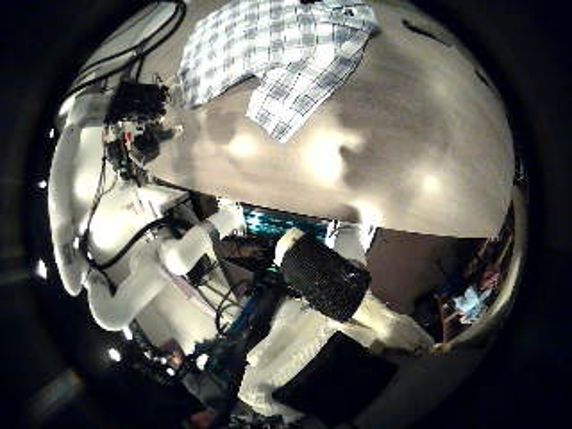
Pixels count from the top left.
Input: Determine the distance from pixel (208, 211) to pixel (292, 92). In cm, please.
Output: 192.3 centimetres.
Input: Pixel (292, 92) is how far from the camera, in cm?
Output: 20.3 centimetres.
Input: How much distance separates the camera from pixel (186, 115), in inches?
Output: 12.4 inches.
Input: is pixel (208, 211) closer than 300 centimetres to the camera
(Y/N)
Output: Y.
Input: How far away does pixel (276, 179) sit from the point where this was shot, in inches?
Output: 12.2 inches.
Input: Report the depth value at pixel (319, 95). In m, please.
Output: 0.189 metres.
